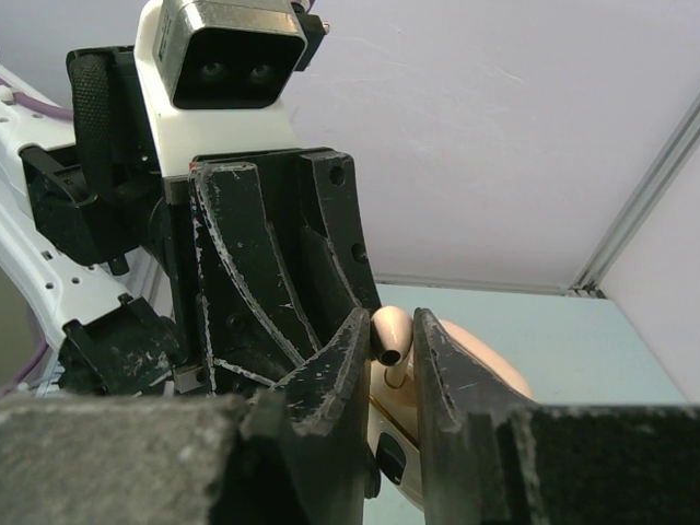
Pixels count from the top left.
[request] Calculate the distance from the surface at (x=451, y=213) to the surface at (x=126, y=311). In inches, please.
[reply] 20.6 inches
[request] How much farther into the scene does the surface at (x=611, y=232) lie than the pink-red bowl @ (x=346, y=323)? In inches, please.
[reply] pink-red bowl not found
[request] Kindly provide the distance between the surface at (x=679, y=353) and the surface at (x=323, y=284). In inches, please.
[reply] 30.2 inches
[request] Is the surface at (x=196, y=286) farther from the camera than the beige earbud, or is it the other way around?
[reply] the surface at (x=196, y=286)
